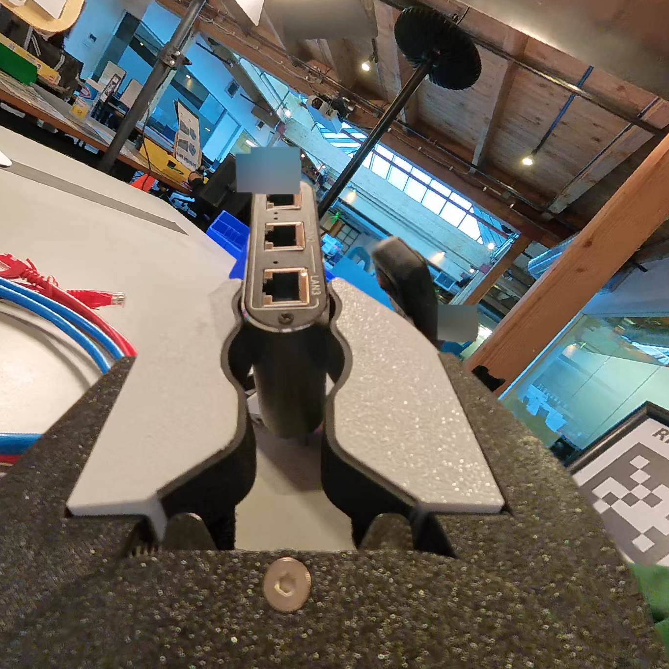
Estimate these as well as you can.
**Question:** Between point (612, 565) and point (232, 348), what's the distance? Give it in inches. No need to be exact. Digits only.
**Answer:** 3

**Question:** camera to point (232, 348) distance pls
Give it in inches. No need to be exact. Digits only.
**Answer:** 4

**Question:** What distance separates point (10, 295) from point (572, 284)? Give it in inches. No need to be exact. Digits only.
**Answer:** 76

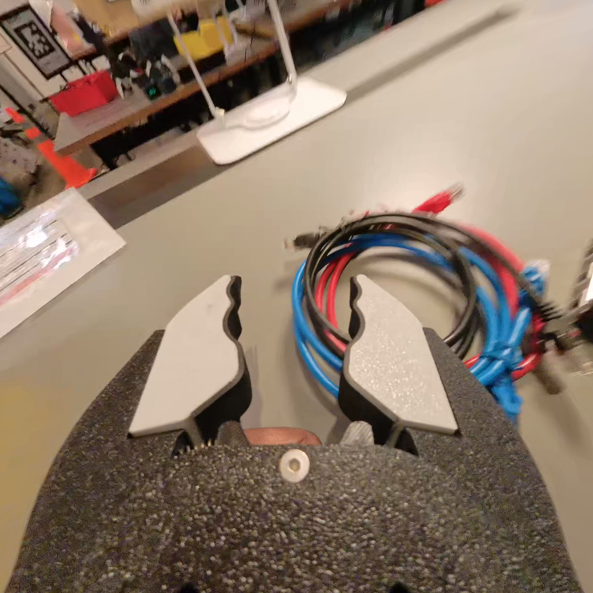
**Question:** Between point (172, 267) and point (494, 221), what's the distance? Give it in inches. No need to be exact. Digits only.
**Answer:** 12

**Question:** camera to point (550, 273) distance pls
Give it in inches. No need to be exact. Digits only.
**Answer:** 7

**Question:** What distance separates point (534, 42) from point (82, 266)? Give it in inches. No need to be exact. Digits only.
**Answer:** 27

